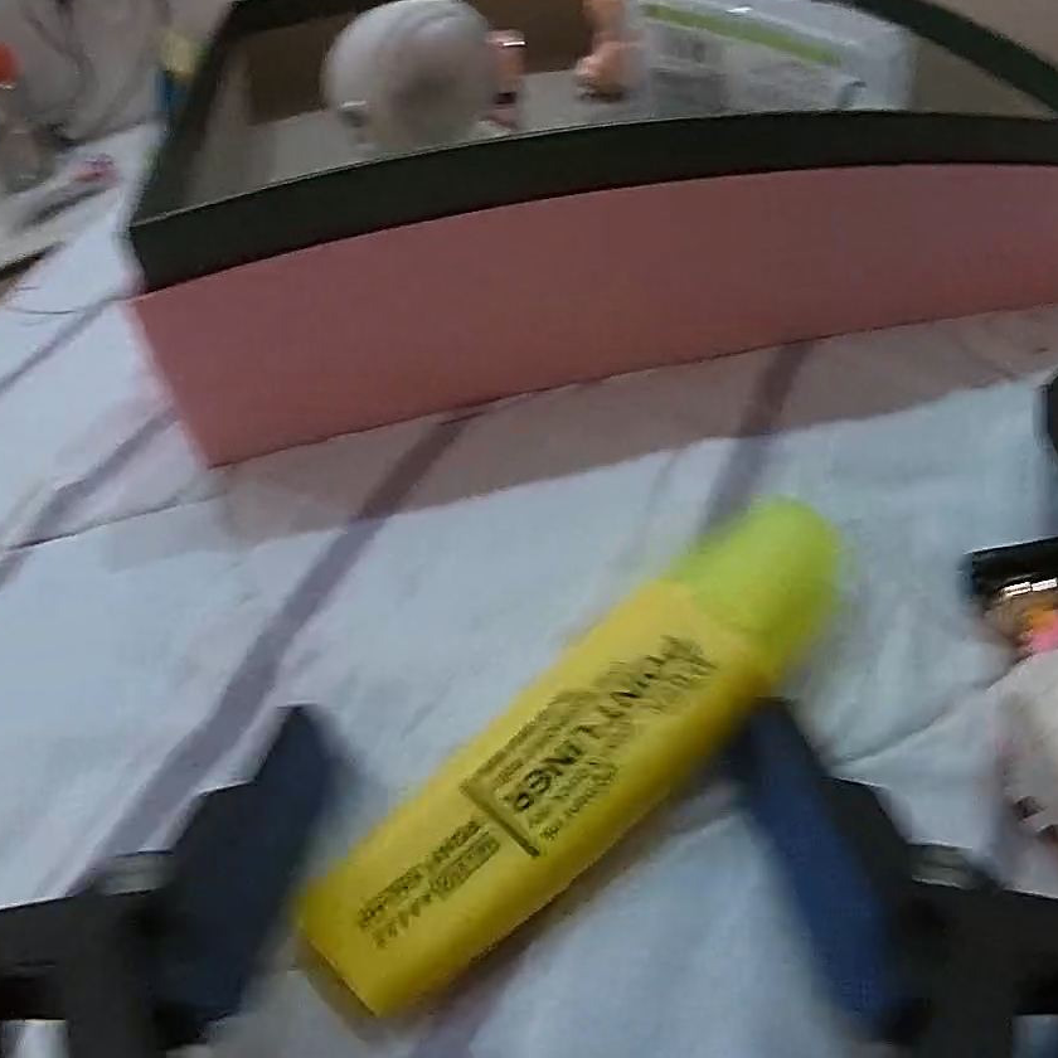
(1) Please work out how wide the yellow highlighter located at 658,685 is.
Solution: 2.4cm.
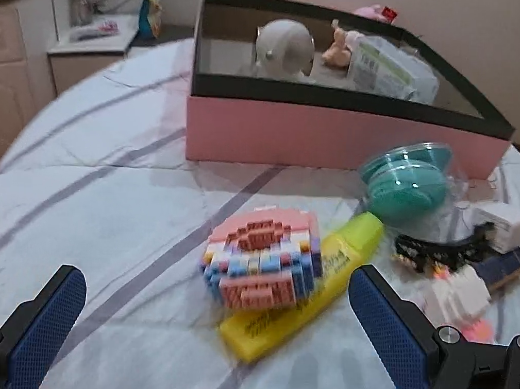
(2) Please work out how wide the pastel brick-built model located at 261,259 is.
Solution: 4.9cm.
